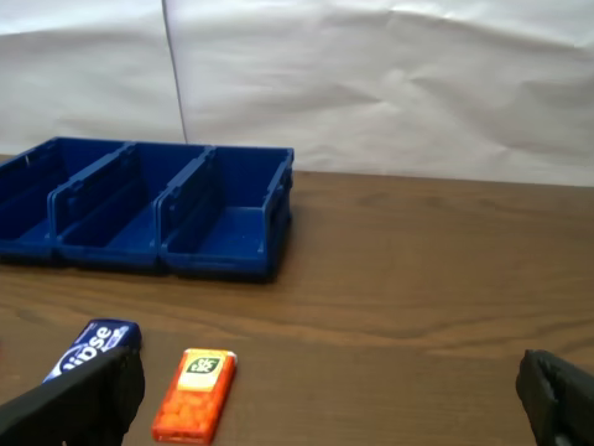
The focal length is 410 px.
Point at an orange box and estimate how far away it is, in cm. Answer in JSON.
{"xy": [186, 419], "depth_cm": 25.2}
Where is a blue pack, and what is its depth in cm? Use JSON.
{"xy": [109, 333], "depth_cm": 29.7}
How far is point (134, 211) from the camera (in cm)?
48.2
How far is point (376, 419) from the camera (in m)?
0.27
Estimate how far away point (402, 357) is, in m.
0.32
